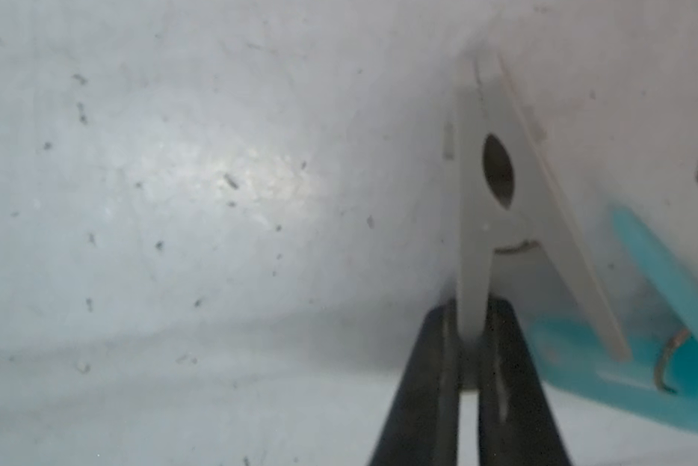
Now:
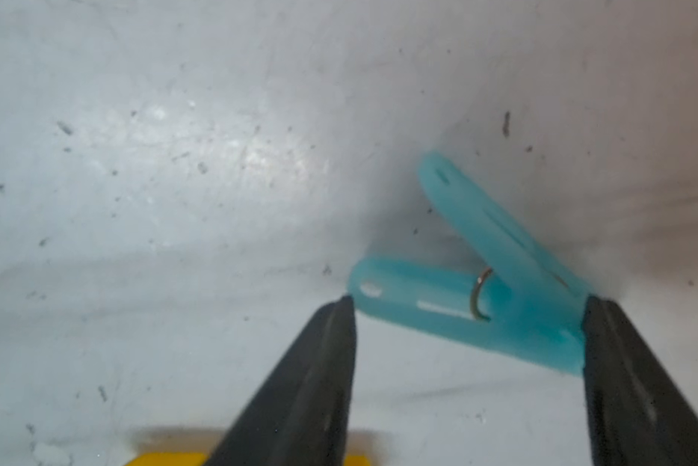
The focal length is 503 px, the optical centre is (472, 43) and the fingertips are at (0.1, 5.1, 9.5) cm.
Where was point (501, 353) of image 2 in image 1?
[691, 431]
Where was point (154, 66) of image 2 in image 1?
[329, 114]
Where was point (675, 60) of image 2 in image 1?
out of view
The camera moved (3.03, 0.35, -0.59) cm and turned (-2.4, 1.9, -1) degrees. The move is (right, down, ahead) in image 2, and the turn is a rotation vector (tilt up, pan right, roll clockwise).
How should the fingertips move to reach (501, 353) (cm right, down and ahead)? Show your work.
Match in image 1: (691, 431)
Lens distortion: small
Corrected for the turn = (691, 431) rotated by (2.4, -1.9, 1) degrees = (659, 397)
Shift in x = 659 − 501 = 158 px
Pixels from centre = 659 − 472 = 187 px
Depth = (focal length × move right − pixels from centre × move ahead) / shift = (503 × 3.03 − 187 × (-0.59)) / 158 = (1524.09 − (-110.33)) / 158 = 1634.42 / 158 = 10.3 cm
Right of the camera ≈ 0.6 cm
Down from the camera ≈ 5.9 cm
From the fingertips = (right, down, depth) − fingertips = (0.6, 5.9, 10.3) − (0.1, 5.1, 9.5) = (0.5, 0.8, 0.8) cm
Is that point where the fingertips would close? maybe
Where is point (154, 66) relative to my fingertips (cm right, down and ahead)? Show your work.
Match in image 1: (329, 114)
Lens distortion: small
Corrected for the turn = (329, 114) rotated by (2.4, -1.9, 1) degrees = (311, 91)
Shift in x = 311 − 154 = 157 px
Pixels from centre = 311 − 472 = -161 px
Depth = (focal length × move right − pixels from centre × move ahead) / shift = (503 × 3.03 − (-161) × (-0.59)) / 157 = (1524.09 − 94.99) / 157 = 1429.1 / 157 = 9.1 cm
Right of the camera = (x − centre x) × depth / focal length = (154 − 472) × 9.1 / 503 = -5.8 cm
Down from the camera = (y − centre y) × depth / focal length = (66 − 43) × 9.1 / 503 = 0.4 cm
From the fingertips = (right, down, depth) − fingertips = (-5.8, 0.4, 9.1) − (0.1, 5.1, 9.5) = (-5.9, -4.7, -0.4) cm
Is that point where the fingertips would close? no
